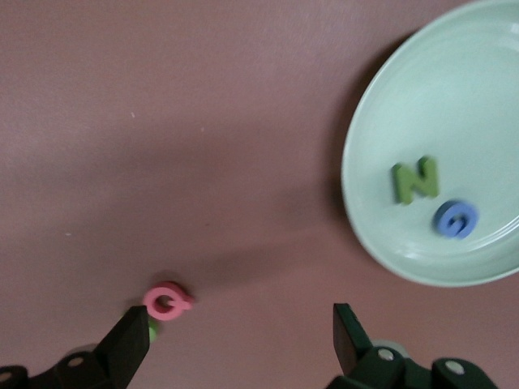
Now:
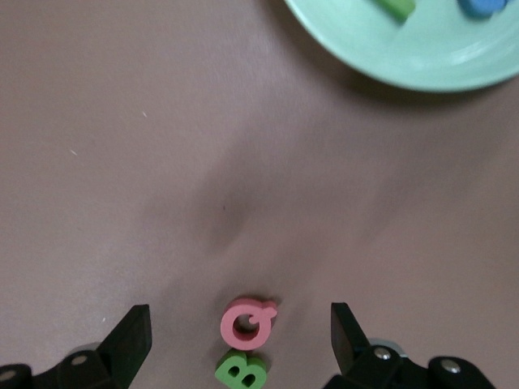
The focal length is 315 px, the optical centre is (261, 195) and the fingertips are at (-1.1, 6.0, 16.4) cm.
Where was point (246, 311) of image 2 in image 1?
[170, 295]
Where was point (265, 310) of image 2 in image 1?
[184, 302]
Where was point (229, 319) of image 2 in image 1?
[156, 293]
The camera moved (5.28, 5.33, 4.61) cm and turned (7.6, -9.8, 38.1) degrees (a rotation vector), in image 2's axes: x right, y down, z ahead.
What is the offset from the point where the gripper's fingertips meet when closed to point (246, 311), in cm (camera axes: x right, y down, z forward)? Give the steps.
In image 1: (170, 295)
Lens distortion: small
Without the rotation = (170, 295) rotated by (-7.6, 9.8, -38.1) degrees = (316, 358)
Parallax in x = 316 - 246 = 70 px
Pixels from centre = 316 - 261 = 55 px
Depth = (focal length × move right - pixels from centre × move ahead) / parallax = (315 × 5.28 - 55 × 4.61) / 70 = (1663.2 - 253.55) / 70 = 1409.65 / 70 = 20.1 cm
Right of the camera = (x - centre x) × depth / focal length = (246 - 261) × 20.1 / 315 = -1.0 cm
Down from the camera = (y - centre y) × depth / focal length = (311 - 195) × 20.1 / 315 = 7.4 cm
Offset = (right, down, depth) - fingertips = (-1.0, 7.4, 20.1) - (-1.1, 6.0, 16.4) = (0.1, 1.4, 3.7) cm
Between the fingers? no
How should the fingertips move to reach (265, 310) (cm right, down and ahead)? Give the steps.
In image 1: (184, 302)
Lens distortion: small
Without the rotation = (184, 302) rotated by (-7.6, 9.8, -38.1) degrees = (333, 356)
Parallax in x = 333 - 265 = 68 px
Pixels from centre = 333 - 261 = 72 px
Depth = (focal length × move right - pixels from centre × move ahead) / parallax = (315 × 5.28 - 72 × 4.61) / 68 = (1663.2 - 331.92) / 68 = 1331.28 / 68 = 19.6 cm
Right of the camera = (x - centre x) × depth / focal length = (265 - 261) × 19.6 / 315 = 0.2 cm
Down from the camera = (y - centre y) × depth / focal length = (310 - 195) × 19.6 / 315 = 7.2 cm
Offset = (right, down, depth) - fingertips = (0.2, 7.2, 19.6) - (-1.1, 6.0, 16.4) = (1.3, 1.2, 3.2) cm
Between the fingers? no
